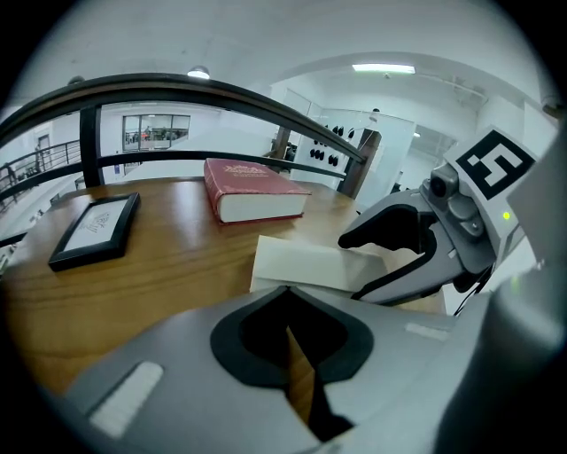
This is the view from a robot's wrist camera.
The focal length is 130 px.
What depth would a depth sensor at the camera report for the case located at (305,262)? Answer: ~133 millimeters
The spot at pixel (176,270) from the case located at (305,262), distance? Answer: ~128 millimeters
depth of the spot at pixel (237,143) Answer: ~1763 millimeters
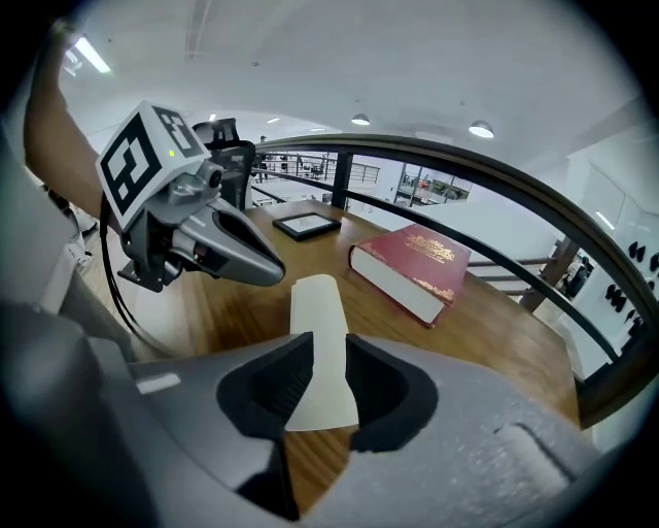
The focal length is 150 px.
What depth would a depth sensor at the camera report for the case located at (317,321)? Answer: ~153 millimeters
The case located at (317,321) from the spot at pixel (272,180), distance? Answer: ~4363 millimeters
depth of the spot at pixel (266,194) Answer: ~1180 millimeters
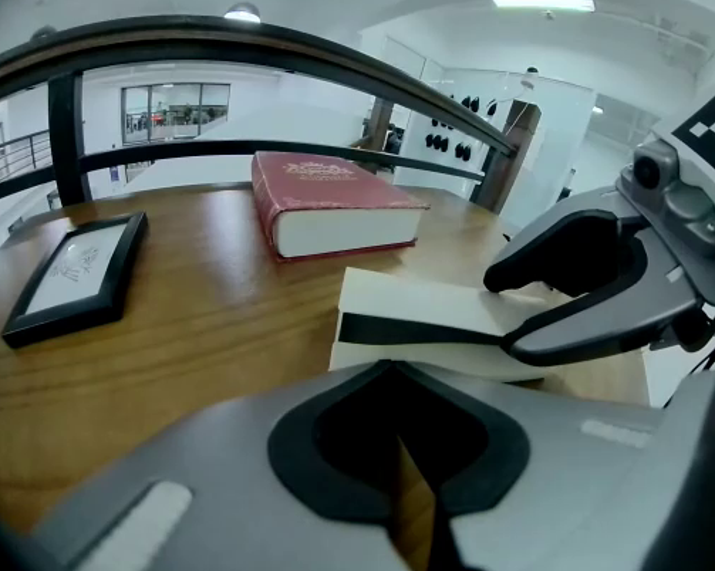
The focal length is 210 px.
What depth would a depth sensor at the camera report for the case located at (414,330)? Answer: ~116 millimeters
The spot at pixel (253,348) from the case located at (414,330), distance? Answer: ~92 millimeters
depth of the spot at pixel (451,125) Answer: ~552 millimeters
